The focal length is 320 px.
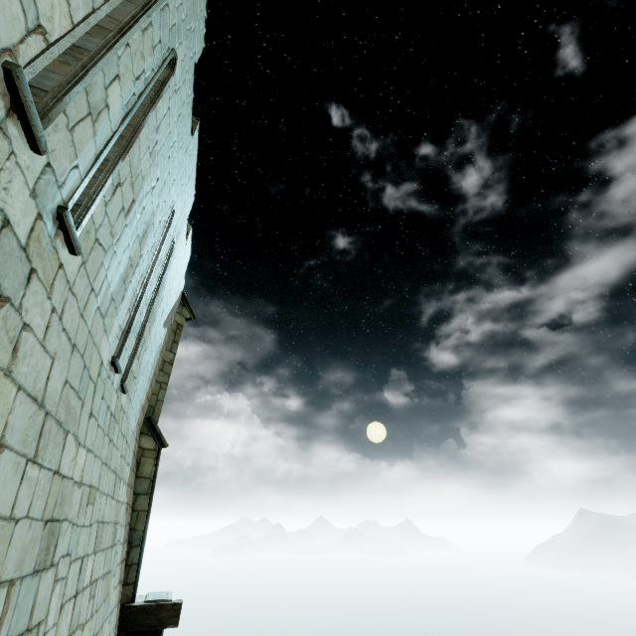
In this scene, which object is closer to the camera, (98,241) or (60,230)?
(60,230)

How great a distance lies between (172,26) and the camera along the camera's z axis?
13.7 feet

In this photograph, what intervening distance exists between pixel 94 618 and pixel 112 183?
6.08 metres

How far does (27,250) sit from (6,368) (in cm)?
74

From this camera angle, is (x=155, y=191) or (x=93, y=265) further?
(x=155, y=191)

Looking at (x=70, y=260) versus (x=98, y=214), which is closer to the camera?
(x=70, y=260)

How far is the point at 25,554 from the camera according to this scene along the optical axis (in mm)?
2293

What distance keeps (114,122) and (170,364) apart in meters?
8.04

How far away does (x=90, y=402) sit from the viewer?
3.71m

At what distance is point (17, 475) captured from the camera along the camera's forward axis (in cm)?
210

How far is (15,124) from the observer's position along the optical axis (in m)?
1.81

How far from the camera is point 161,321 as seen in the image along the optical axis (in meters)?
8.12

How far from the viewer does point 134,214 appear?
14.0ft

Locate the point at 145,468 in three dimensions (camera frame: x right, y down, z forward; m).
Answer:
(-4.54, 3.97, 8.38)

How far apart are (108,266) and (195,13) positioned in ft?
15.0

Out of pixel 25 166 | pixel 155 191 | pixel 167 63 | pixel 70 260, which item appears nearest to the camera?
pixel 25 166

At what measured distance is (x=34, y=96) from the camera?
205 cm

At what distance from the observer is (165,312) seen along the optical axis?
8.48 meters

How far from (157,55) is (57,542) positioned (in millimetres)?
5333

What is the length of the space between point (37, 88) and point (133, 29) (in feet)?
5.16

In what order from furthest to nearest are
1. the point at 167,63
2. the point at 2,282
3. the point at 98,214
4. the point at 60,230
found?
1. the point at 167,63
2. the point at 98,214
3. the point at 60,230
4. the point at 2,282

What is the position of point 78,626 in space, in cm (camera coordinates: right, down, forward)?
(-287, 369, 380)

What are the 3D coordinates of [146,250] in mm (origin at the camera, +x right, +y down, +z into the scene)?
(-2836, -1110, 5262)
